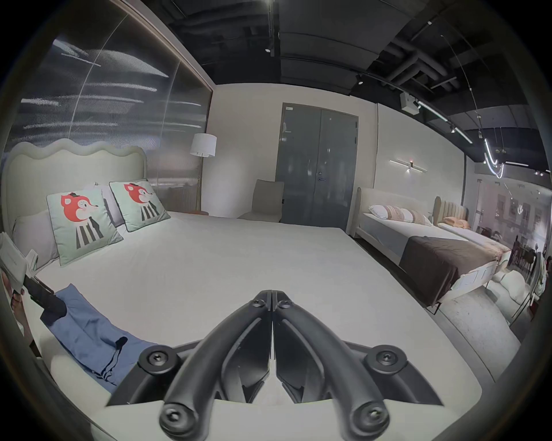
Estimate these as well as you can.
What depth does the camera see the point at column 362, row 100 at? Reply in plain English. The camera is separated from the point at column 362, row 100 by 2359 millimeters.
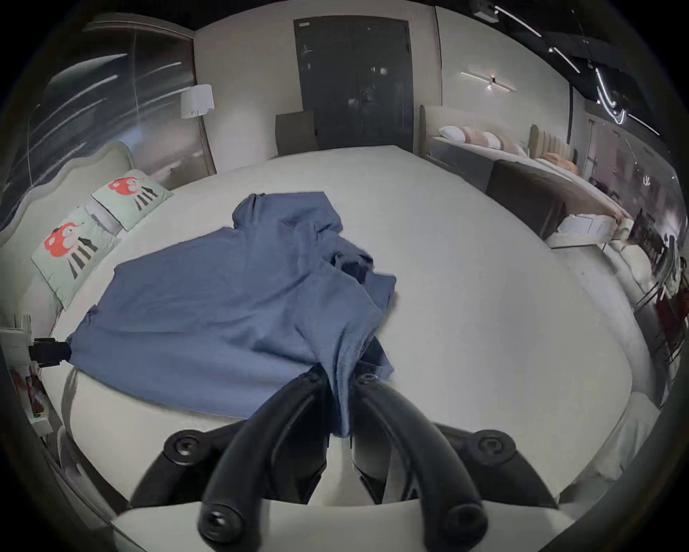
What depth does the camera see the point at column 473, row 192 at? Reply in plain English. The camera is separated from the point at column 473, row 192 by 468 millimeters.
